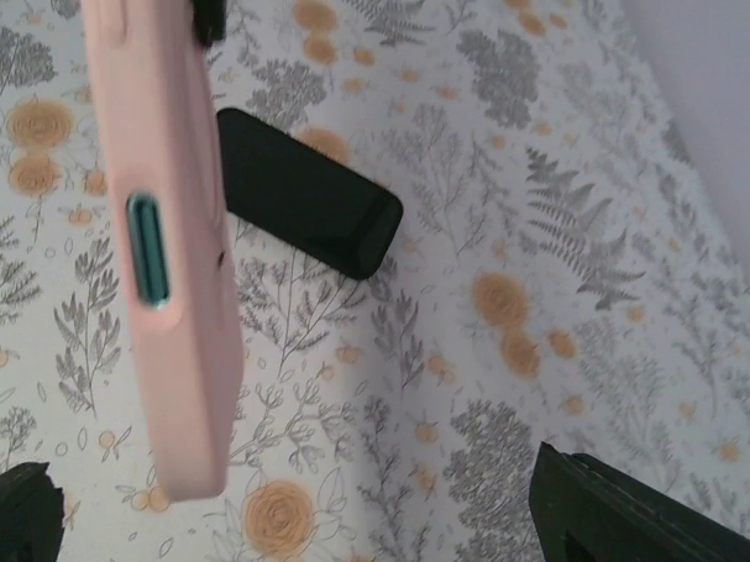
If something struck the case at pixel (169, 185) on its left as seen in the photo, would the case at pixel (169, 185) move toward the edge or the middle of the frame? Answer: the middle
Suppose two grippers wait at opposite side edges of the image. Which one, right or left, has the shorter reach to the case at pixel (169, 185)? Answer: left
